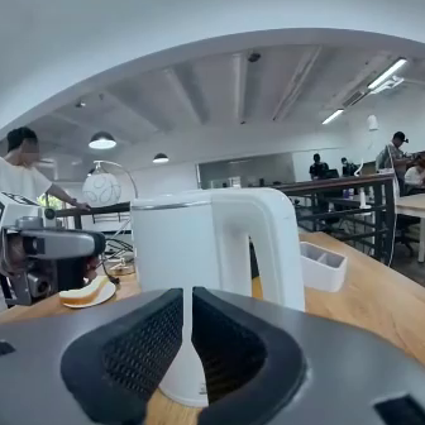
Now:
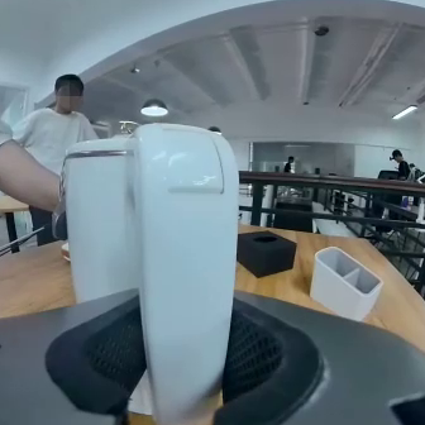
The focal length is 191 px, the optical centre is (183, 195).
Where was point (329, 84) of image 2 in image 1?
[262, 102]
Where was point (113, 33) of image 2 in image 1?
[61, 69]
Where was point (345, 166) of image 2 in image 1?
[286, 172]
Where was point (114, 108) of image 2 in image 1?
[60, 143]
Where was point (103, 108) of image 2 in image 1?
[48, 144]
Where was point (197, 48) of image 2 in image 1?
[140, 80]
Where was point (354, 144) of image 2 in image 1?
[291, 152]
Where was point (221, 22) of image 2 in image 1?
[168, 58]
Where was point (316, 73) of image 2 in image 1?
[250, 95]
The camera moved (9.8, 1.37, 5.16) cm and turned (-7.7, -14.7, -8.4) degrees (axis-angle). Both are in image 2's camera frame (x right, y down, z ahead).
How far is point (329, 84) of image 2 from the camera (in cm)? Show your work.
Match in image 1: (262, 102)
Lens distortion: too large to triangulate
Estimated depth ≈ 398.7 cm
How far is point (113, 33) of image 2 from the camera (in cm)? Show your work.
Match in image 1: (61, 69)
Lens distortion: too large to triangulate
Estimated depth ≈ 156.9 cm
